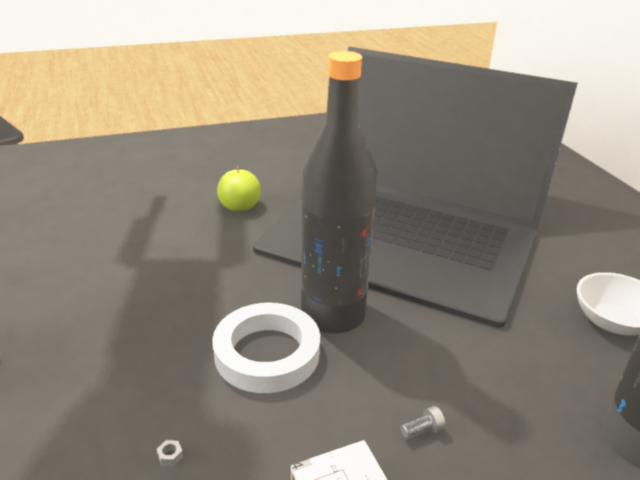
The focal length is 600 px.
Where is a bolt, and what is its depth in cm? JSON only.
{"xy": [425, 423], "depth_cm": 55.9}
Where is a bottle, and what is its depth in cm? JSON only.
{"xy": [338, 207], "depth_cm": 59.1}
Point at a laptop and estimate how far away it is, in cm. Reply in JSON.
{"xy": [450, 180], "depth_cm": 89.3}
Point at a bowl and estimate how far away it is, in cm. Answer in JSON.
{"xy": [611, 302], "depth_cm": 73.2}
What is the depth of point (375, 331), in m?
0.69
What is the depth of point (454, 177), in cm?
89.0
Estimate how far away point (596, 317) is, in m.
0.67
